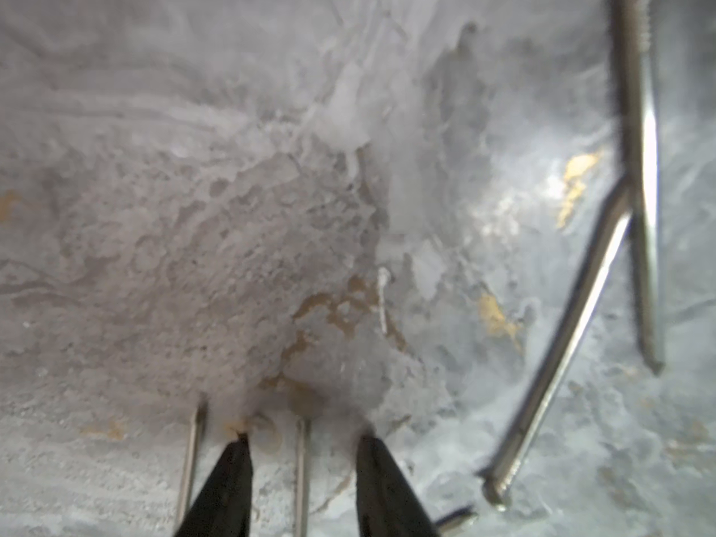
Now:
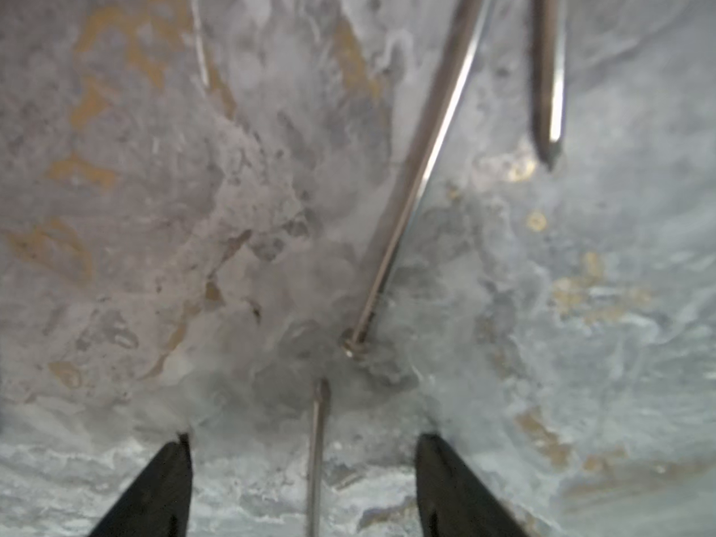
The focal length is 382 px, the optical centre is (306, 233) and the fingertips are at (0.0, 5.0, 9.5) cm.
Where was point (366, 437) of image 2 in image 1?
out of view
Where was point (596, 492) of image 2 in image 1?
out of view
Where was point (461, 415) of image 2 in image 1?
out of view
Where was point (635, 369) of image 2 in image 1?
out of view
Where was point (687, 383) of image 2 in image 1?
out of view
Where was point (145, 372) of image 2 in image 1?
[313, 509]
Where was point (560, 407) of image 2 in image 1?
[680, 531]
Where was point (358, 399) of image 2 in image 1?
[493, 527]
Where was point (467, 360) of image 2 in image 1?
[591, 498]
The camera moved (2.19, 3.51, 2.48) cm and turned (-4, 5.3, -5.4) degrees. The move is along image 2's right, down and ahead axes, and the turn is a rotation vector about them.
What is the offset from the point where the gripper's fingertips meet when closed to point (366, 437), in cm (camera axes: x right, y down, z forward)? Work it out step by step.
Same point in image 1: out of view, so can't triangulate
Depth ≈ 9.1 cm
Right of the camera ≈ 1.4 cm
Down from the camera ≈ 4.6 cm
From the fingertips = (right, down, depth) − fingertips = (1.4, 4.6, 9.1) − (0.0, 5.0, 9.5) = (1.4, -0.4, -0.4) cm
Would the fingertips close on that exact spot? yes
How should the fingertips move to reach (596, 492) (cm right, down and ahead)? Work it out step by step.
Same point in image 1: out of view, so can't triangulate
Depth ≈ 9.6 cm
Right of the camera ≈ 7.3 cm
Down from the camera ≈ 6.1 cm
From the fingertips = (right, down, depth) − fingertips = (7.3, 6.1, 9.6) − (0.0, 5.0, 9.5) = (7.3, 1.1, 0.1) cm
Would the fingertips close on that exact spot? no
